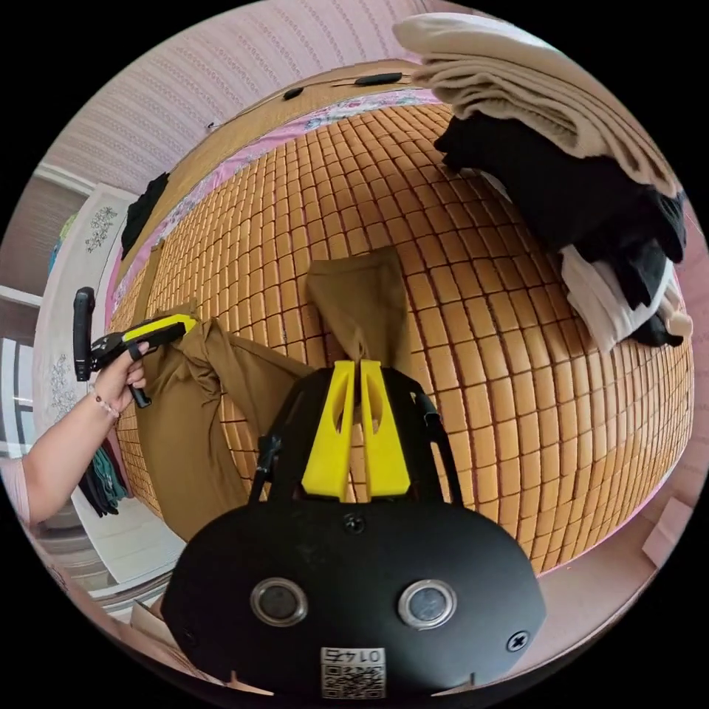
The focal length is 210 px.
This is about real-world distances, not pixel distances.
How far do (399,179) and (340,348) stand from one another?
0.772 feet

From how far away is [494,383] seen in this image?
17.1 cm

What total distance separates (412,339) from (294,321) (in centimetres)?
13.6

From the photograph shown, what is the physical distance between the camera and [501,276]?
6.71 inches

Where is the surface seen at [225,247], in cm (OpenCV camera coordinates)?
(-22.1, -19.9, 28.4)

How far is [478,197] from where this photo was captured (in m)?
0.175

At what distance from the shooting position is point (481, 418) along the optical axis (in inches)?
6.83

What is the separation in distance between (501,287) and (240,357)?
31.3 centimetres

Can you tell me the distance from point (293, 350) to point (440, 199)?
25.3 centimetres

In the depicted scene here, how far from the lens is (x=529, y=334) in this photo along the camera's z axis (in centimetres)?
16.1

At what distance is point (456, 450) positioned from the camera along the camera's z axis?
180mm

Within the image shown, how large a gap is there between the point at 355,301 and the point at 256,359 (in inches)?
5.54

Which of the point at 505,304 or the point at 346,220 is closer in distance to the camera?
the point at 505,304

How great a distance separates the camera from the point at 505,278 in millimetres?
169

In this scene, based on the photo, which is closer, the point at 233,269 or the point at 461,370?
the point at 461,370

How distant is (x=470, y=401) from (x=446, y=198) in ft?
0.762

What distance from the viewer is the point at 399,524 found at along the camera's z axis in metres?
0.044

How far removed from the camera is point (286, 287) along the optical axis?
0.793 ft

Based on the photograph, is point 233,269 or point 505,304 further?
point 233,269

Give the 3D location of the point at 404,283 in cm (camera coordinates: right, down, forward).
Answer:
(5.0, -8.1, 19.8)

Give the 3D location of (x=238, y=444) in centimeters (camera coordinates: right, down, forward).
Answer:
(-16.5, 11.4, 25.6)
